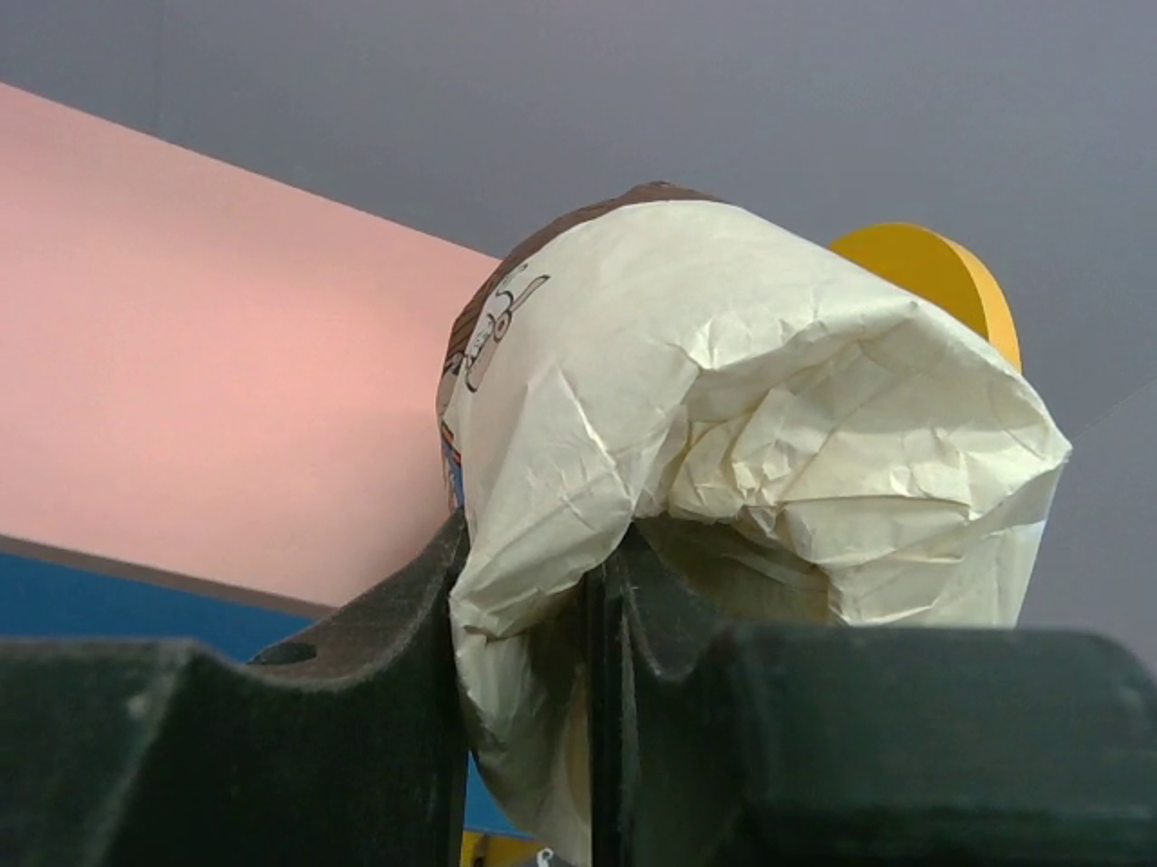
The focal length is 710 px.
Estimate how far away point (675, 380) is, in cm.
9.7
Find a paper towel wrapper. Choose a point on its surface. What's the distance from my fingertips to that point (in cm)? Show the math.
Where the fingertips would meet: pixel (541, 520), depth ≈ 14.9 cm
Paper towel wrapper: pixel (828, 452), depth ≈ 11.0 cm
Ahead = object depth − fingertip depth = 11.0 − 14.9 = -3.9 cm
Right of the fingertips ≈ 4.7 cm
Down from the fingertips ≈ -1.5 cm
Straight-line distance = √(ahead² + right² + down²) = √((-3.9)² + 4.7² + (-1.5)²) = 6.3 cm
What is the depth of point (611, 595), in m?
0.095
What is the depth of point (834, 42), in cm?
44.1
